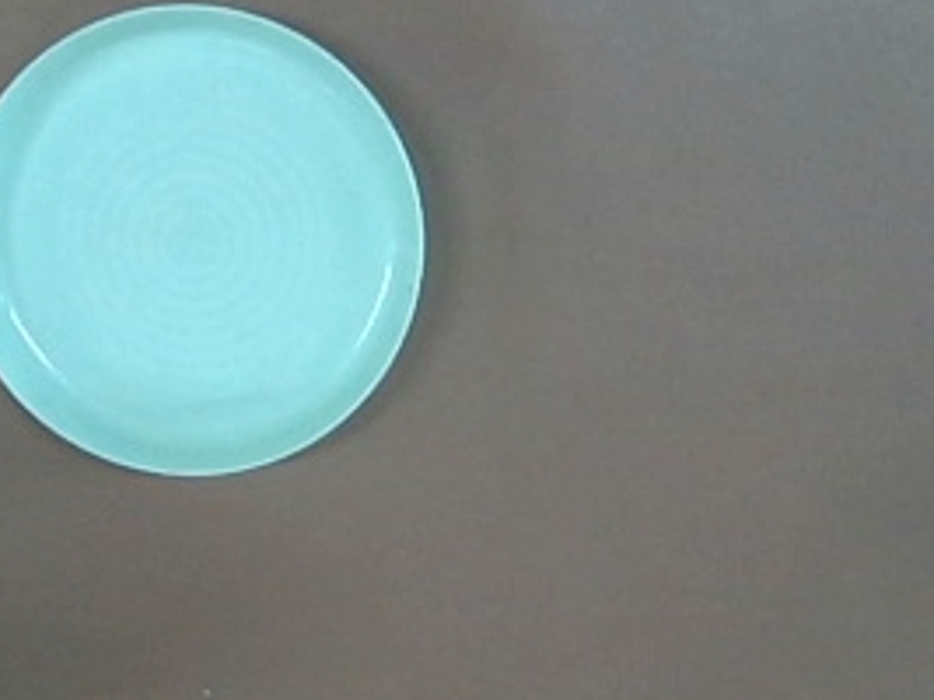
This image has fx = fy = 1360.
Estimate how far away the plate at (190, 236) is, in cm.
54.5
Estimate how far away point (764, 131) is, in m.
0.537
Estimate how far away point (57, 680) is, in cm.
57.5
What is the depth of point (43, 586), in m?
0.570
